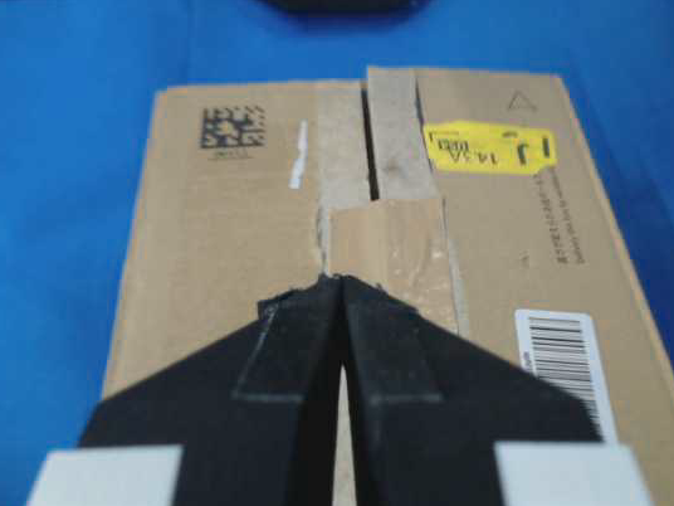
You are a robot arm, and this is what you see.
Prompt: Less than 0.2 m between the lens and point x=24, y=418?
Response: no

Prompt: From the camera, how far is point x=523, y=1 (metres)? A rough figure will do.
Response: 0.67 m

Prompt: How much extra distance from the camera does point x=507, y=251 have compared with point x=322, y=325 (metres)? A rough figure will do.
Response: 0.21 m

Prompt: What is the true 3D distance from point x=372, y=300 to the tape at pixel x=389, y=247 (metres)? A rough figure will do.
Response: 0.19 m

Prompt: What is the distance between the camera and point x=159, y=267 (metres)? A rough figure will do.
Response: 0.34 m

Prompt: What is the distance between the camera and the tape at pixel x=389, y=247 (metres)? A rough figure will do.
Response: 0.33 m

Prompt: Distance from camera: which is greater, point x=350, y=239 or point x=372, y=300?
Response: point x=350, y=239

